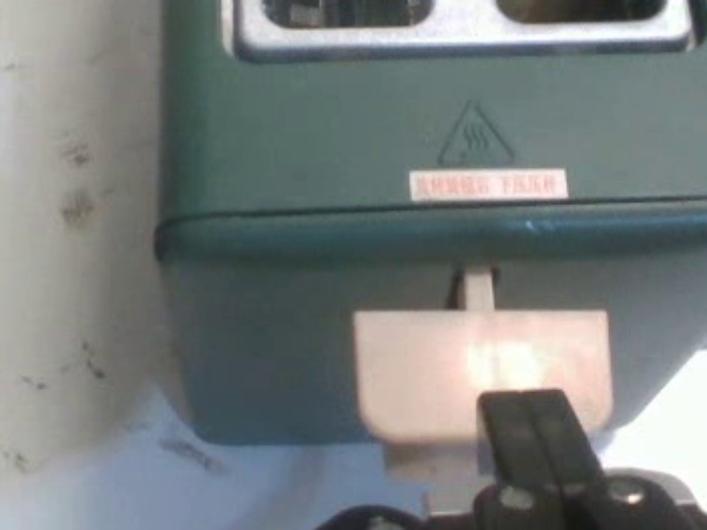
So how far away from us is the beige plastic lever located at (481, 370) in this picture? A rough figure will do.
~234 mm

Depth reading at pixel (623, 290)? A rough figure will do.
~259 mm

The beige plastic lever located at (481, 370) and pixel (623, 290): distance? A rough figure will do.
~44 mm

Which has the larger depth value, pixel (565, 324) or pixel (527, 3)?
pixel (527, 3)

Which one's nearer, pixel (617, 241) or pixel (330, 19)?
pixel (617, 241)

distance from pixel (617, 241) to pixel (687, 255)? A rough figure will do.
~16 mm

Distance from pixel (621, 41) to pixel (330, 19)? A rough figure will do.
~120 mm

is pixel (621, 41) closer than 570 mm to the camera
Return a boolean.
true

